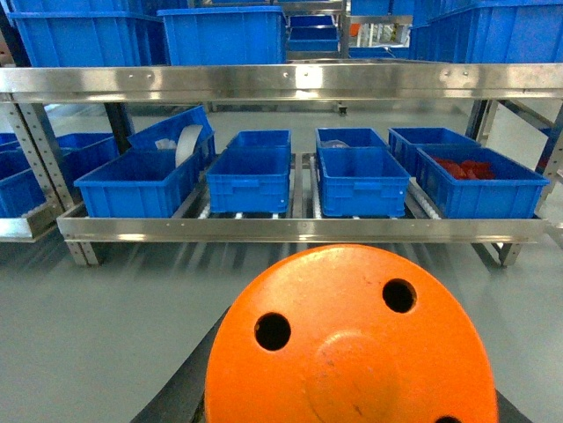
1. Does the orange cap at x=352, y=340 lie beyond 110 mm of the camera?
No
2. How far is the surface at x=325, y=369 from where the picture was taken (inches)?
2.7 in
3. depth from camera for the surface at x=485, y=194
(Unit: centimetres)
130.0 cm
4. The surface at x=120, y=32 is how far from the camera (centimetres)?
103.5 cm
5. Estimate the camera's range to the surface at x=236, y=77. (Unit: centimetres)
103.8 cm
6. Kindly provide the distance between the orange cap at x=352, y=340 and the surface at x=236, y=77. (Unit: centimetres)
107.4 cm
